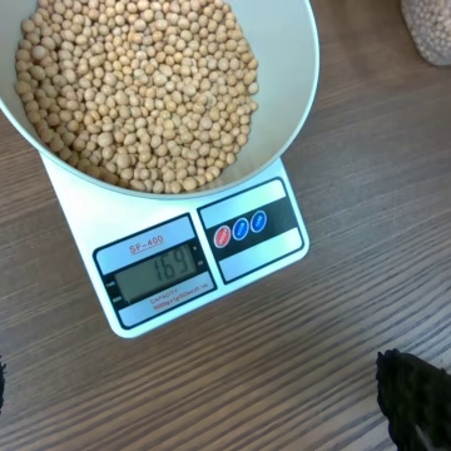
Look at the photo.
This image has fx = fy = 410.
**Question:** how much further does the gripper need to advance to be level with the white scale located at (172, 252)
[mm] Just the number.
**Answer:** 161

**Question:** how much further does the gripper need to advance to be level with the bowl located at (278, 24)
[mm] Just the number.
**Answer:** 190

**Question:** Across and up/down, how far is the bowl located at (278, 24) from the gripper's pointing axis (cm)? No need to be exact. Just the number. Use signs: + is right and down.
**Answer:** (5, -7)

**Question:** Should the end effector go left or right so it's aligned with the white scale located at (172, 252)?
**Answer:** left

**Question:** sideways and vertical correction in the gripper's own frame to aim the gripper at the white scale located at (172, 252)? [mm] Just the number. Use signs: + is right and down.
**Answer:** (-18, 61)

